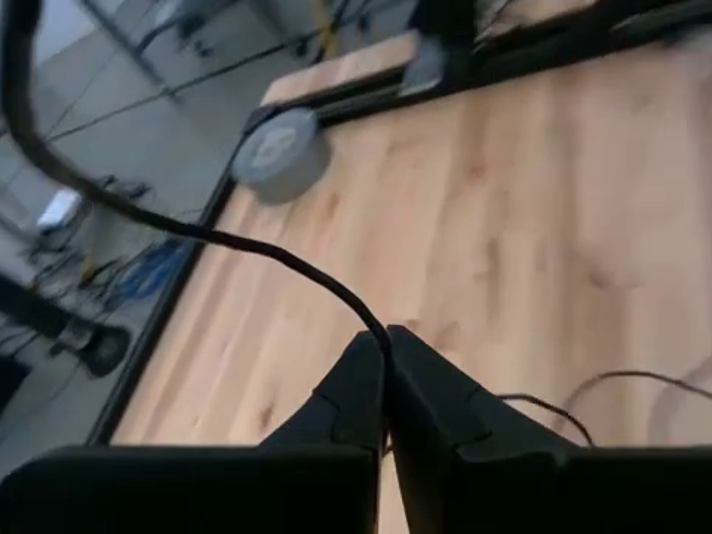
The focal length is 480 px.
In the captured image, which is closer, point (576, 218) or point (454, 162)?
point (576, 218)

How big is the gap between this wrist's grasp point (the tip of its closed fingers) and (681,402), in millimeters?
298

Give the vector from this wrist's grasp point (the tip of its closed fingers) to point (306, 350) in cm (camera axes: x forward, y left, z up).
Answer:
(37.9, 5.6, -6.5)

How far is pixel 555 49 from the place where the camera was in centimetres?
53.7

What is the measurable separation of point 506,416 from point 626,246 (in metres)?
0.383

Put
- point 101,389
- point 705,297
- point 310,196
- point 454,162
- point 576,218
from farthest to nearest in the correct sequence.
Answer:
1. point 101,389
2. point 310,196
3. point 454,162
4. point 576,218
5. point 705,297

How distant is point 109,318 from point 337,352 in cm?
199.2

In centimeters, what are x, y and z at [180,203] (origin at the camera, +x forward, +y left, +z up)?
(240.8, 89.6, 32.0)

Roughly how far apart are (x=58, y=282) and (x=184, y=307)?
7.758 ft

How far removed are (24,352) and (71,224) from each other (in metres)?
0.735

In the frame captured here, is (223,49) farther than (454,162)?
Yes

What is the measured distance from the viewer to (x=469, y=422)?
2.55 inches

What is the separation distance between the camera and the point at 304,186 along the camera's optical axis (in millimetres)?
641

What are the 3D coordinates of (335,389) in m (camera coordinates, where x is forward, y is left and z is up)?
(0.074, 0.003, -0.019)

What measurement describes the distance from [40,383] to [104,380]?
1.544 ft

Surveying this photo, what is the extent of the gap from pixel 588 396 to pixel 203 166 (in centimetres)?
245.0

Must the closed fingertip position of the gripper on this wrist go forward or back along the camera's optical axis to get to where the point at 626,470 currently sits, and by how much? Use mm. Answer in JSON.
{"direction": "back", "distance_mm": 75}

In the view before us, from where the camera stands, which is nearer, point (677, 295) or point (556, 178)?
point (677, 295)

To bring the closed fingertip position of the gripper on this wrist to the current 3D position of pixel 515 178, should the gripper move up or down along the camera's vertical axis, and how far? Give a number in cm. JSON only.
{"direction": "up", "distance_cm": 10.8}

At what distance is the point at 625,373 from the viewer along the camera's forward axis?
341 mm

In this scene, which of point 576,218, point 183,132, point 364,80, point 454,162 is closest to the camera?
point 576,218

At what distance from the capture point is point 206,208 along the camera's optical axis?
720 mm

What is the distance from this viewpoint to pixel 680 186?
40.2 cm

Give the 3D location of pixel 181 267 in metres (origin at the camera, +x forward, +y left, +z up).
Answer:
(0.661, 0.244, -0.001)

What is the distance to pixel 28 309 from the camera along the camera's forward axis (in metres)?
1.711

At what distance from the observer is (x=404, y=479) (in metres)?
0.084

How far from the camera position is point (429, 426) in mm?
68
